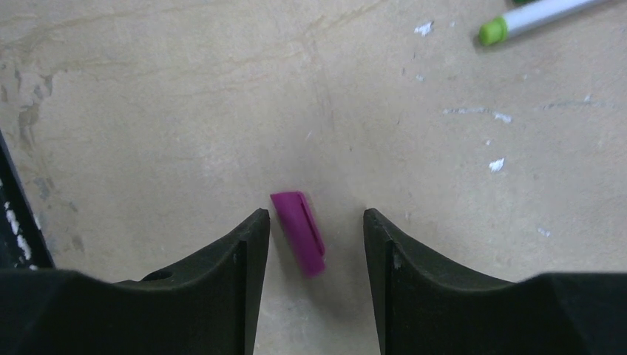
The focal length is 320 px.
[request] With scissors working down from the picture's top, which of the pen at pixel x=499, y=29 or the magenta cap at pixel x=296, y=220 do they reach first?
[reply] the pen
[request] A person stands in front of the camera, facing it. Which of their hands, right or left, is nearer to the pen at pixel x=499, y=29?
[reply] left
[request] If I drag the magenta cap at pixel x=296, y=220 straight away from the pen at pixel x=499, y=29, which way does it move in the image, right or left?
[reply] left
